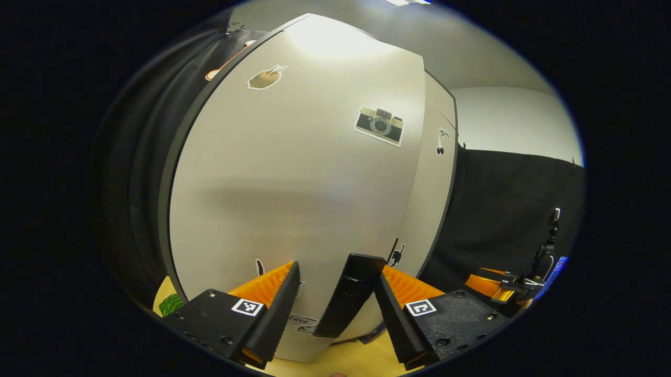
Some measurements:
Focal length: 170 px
the spot at pixel (365,220) camera distance (cm)	15.0
the spot at pixel (234,93) camera distance (cm)	11.1
range to the spot at pixel (312,121) (cm)	13.4
depth to the spot at pixel (347,173) (cm)	14.4
straight-line distance the spot at pixel (347,173) to the spot at pixel (305,183) (cm)	3.7
